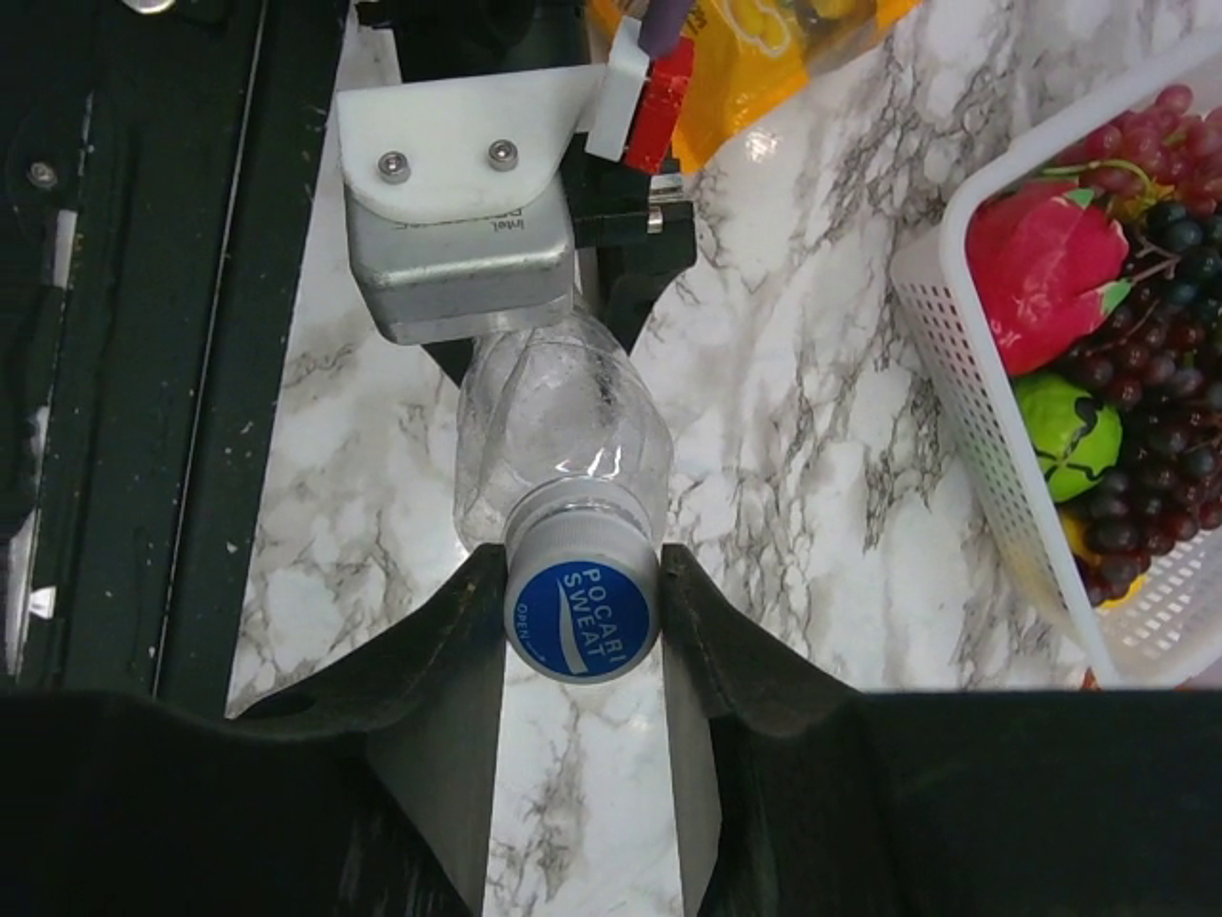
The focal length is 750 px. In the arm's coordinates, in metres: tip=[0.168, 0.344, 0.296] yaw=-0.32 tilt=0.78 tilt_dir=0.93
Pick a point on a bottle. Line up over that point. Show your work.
Bottle: pixel (566, 449)
Where the gripper would land: (585, 561)
Error right in the image ≈ 0.002 m
Error up in the image ≈ 0.020 m
Image right, in the arm's axes = (cos(yaw), sin(yaw)) = (cos(-0.32), sin(-0.32)) = (0.949, -0.315)
Image up, in the arm's axes = (-sin(yaw), cos(yaw)) = (0.315, 0.949)
Move = error right × image right + error up × image up = 0.002 × (0.949, -0.315) + 0.020 × (0.315, 0.949) = (0.008, 0.018) m
Goal = tip + move = (0.168, 0.344) + (0.008, 0.018) = (0.176, 0.362) m
Length of the move = √(0.008² + 0.018²) = 0.01970 m
Already lined up (within 0.02 m)? 0.01970 < 0.02, so yes
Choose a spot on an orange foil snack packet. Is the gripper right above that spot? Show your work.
Orange foil snack packet: pixel (760, 48)
Where the gripper would land: (585, 561)
Error right in the image ≈ 0.137 m
Error up in the image ≈ 0.180 m
Image right, in the arm's axes = (cos(yaw), sin(yaw)) = (cos(-0.32), sin(-0.32)) = (0.949, -0.315)
Image up, in the arm's axes = (-sin(yaw), cos(yaw)) = (0.315, 0.949)
Move = error right × image right + error up × image up = 0.137 × (0.949, -0.315) + 0.180 × (0.315, 0.949) = (0.187, 0.128) m
Goal = tip + move = (0.168, 0.344) + (0.187, 0.128) = (0.355, 0.472) m
Length of the move = √(0.187² + 0.128²) = 0.227 m
Lined up (within 0.02 m)? 0.227 ≥ 0.02, so no
